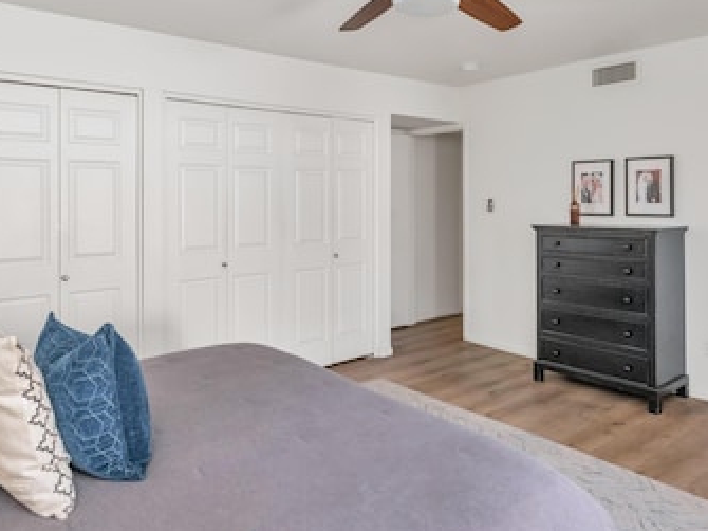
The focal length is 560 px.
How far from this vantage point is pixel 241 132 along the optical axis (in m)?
4.02

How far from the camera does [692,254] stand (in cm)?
383

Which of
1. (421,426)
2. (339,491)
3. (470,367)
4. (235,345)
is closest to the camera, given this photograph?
(339,491)

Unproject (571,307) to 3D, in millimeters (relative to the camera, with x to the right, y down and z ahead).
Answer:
(1562, 289, 4036)

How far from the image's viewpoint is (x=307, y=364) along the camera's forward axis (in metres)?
2.37

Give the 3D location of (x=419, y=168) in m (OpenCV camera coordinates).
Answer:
(0.74, -1.11, 6.27)

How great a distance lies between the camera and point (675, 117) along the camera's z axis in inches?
151

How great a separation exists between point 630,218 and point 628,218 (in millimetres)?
15

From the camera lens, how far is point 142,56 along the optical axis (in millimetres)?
3512

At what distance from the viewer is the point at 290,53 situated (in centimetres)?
405

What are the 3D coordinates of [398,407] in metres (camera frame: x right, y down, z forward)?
(0.15, 0.46, 1.90)

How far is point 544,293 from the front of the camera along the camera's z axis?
420 cm

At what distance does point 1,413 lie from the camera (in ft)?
4.19

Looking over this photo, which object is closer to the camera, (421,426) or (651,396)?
(421,426)

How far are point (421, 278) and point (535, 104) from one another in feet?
7.93

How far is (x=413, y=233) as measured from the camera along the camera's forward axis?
621 cm

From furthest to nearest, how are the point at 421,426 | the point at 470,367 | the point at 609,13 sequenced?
the point at 470,367
the point at 609,13
the point at 421,426

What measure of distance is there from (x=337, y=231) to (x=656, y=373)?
8.15 ft

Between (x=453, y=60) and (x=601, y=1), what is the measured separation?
138cm

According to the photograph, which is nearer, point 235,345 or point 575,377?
point 235,345

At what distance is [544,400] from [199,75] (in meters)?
3.19

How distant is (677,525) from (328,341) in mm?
2798

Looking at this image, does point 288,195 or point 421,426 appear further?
point 288,195
